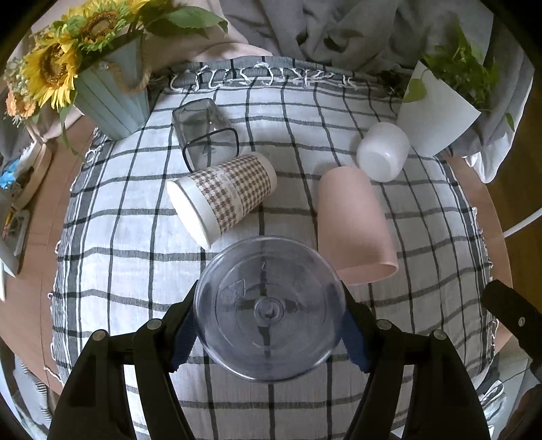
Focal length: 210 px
**From the viewpoint of this shot, is the checked cloth at (135, 271) under 40 centimetres away? Answer in JSON.**
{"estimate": true}

**Not the pixel distance, the real one: how far is the checked cloth at (135, 271) from the white cup at (382, 151) (cm)? Answer in JSON.**
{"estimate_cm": 31.6}

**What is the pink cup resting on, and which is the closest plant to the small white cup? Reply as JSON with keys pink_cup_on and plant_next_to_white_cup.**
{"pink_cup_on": "checked cloth", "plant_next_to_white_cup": "green plant in a white pot"}

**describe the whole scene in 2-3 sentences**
A wooden table is covered with a white and dark checked cloth, with a few cups lying or standing on it. Sunflowers in a grey-blue vase are at the top left and a green plant in a white pot is at the top right, with grey fabric behind. Black gripper fingers come in from the bottom and hold a clear round container.

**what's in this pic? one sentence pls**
A black gripper holds a clear round container above a table with a checked cloth, several cups and a couple of potted or vased plants.

